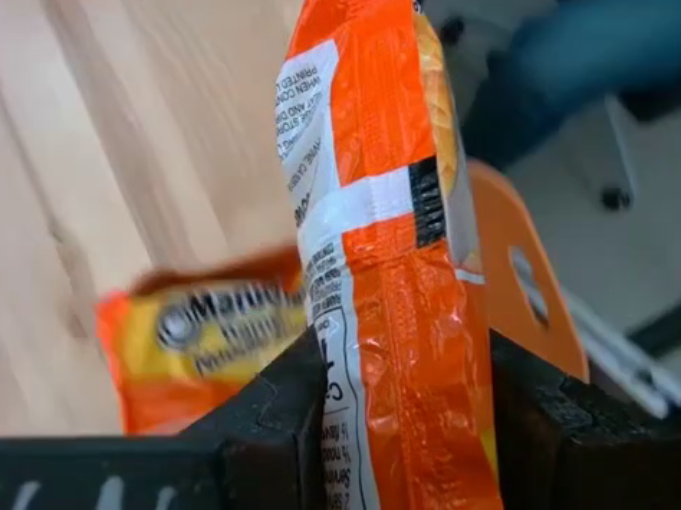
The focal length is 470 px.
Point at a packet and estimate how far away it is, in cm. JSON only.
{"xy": [367, 124], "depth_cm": 7.9}
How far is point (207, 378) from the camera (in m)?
0.207
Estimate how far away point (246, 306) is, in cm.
22.5
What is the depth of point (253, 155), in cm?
31.0
